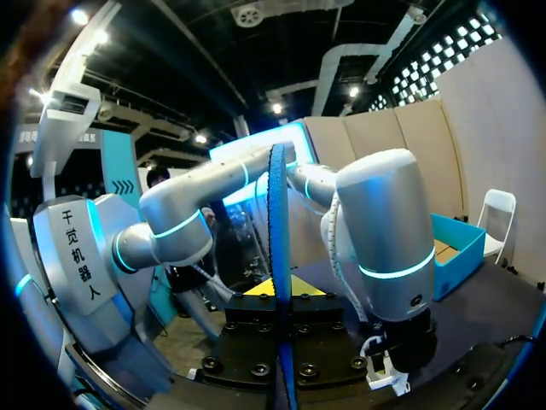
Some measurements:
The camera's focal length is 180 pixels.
Determine whether pixel (x=246, y=113) is located at a distance greater than 21 feet from the camera.
[A] Yes [B] No

[B] No

Pixel (x=179, y=316) is how far from the camera?
[A] 6.3 feet [B] 4.1 feet [C] 1.7 feet [D] 2.7 feet

[A] 6.3 feet

Which is nearer to the camera, would you say: pixel (x=405, y=190) or pixel (x=168, y=131)?
[A] pixel (x=168, y=131) [B] pixel (x=405, y=190)

[B] pixel (x=405, y=190)

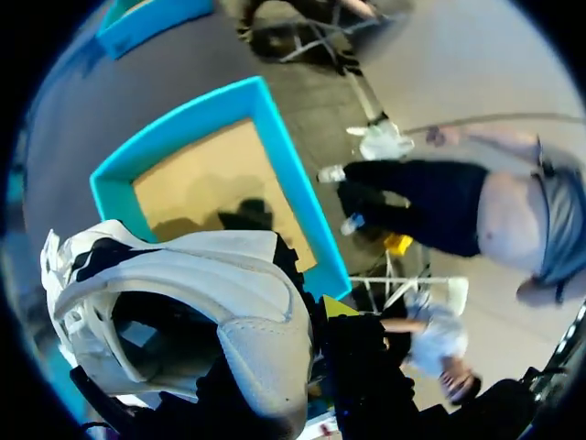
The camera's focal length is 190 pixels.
Determine whether pixel (x=304, y=159) is located at a distance greater than 3 feet from the camera.
[A] Yes [B] No

[A] Yes

Pixel (x=354, y=248) is how far from the camera?
[A] 4.7 feet [B] 2.6 feet

[A] 4.7 feet

Which is nearer to the camera, would you say: pixel (x=288, y=64) or pixel (x=395, y=198)?
[A] pixel (x=288, y=64) [B] pixel (x=395, y=198)

[A] pixel (x=288, y=64)

